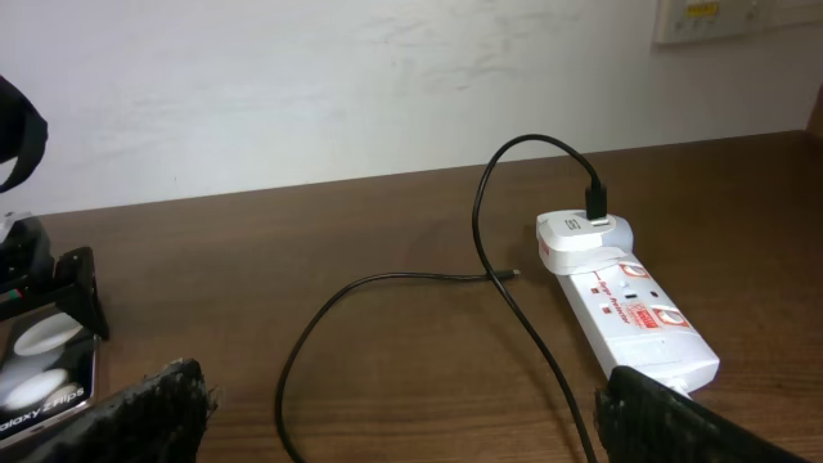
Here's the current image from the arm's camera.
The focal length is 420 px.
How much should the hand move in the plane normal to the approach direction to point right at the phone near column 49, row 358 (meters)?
Left: 0.308 m, then down: 0.175 m.
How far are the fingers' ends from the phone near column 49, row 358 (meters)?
0.408 m.
